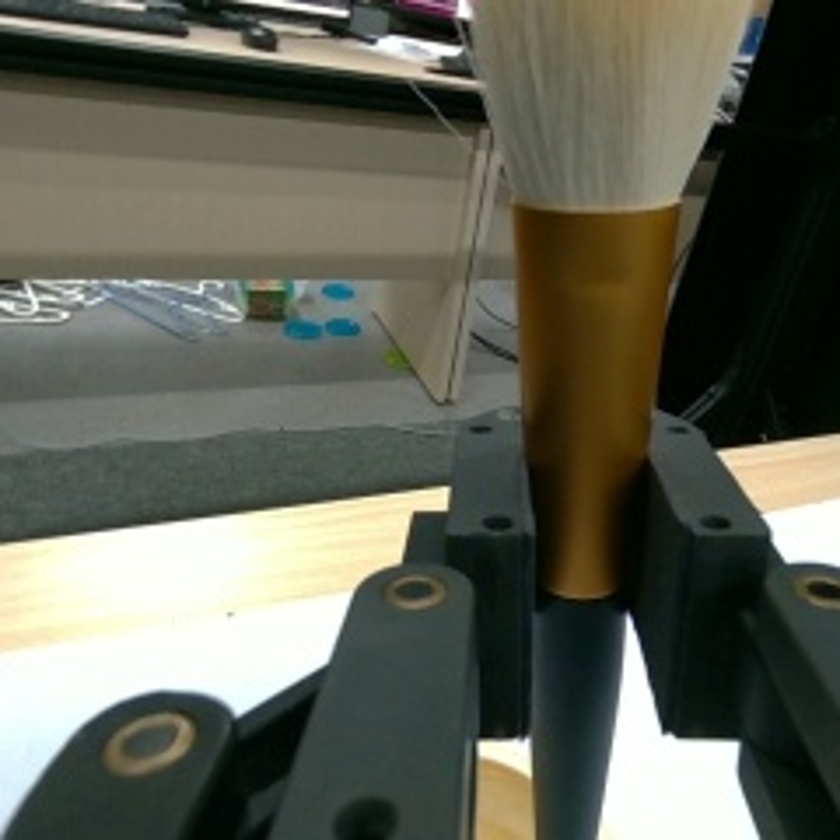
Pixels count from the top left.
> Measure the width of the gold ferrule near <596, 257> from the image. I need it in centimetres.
Maybe 1.5cm.
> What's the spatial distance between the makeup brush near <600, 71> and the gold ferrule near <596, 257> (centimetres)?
Somewhere around 1.8cm.
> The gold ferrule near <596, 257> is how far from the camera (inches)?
The gold ferrule near <596, 257> sits about 3.1in away.
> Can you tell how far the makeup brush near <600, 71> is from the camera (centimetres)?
6.8cm or so.
